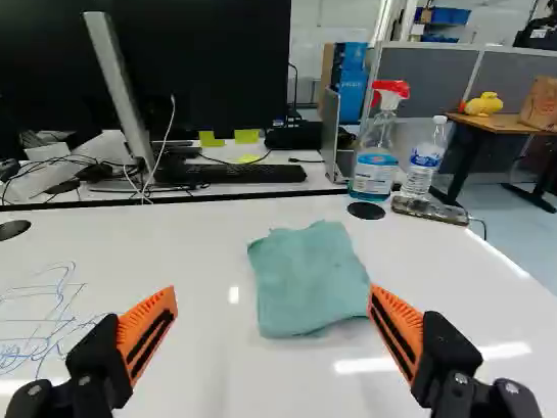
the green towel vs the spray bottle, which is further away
The spray bottle
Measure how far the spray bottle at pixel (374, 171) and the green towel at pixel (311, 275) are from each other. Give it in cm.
35.8cm
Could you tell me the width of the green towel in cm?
17.9cm
